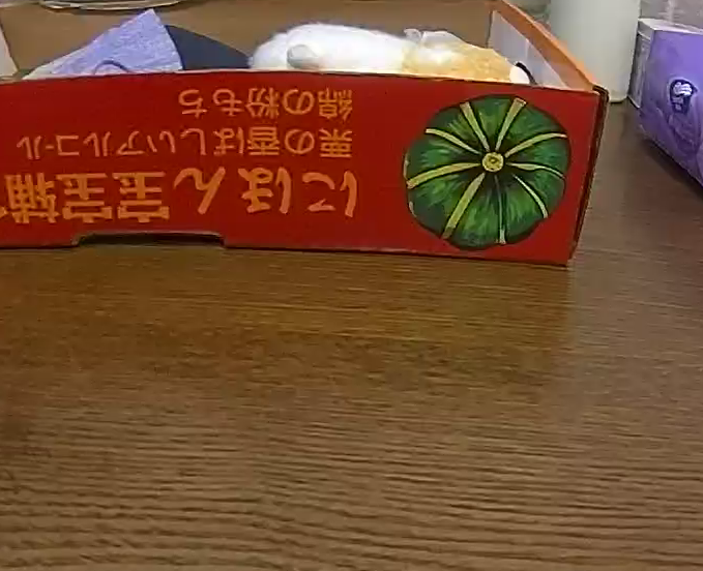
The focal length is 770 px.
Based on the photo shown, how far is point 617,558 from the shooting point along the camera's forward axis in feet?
0.536

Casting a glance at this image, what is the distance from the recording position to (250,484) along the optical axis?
7.10 inches

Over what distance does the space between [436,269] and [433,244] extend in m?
0.011

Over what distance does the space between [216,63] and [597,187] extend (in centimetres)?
19.8

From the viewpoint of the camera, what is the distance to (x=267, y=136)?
10.23 inches

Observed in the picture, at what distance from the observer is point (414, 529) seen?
0.170 metres

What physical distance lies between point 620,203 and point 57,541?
0.944ft

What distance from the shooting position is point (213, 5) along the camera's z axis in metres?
0.450

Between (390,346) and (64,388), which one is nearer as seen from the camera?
(64,388)

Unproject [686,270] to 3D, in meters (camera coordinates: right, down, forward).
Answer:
(0.136, -0.010, 0.294)

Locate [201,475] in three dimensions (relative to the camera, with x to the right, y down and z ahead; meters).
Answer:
(-0.037, 0.046, 0.182)

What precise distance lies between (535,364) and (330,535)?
9.3 centimetres

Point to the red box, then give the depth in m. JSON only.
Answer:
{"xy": [189, 176], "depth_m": 0.268}

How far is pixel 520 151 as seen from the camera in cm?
26.1

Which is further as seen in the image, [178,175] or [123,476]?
[178,175]

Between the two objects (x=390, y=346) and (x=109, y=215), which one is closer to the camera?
(x=390, y=346)

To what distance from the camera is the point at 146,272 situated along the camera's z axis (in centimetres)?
27.1

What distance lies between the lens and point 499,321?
0.251 metres
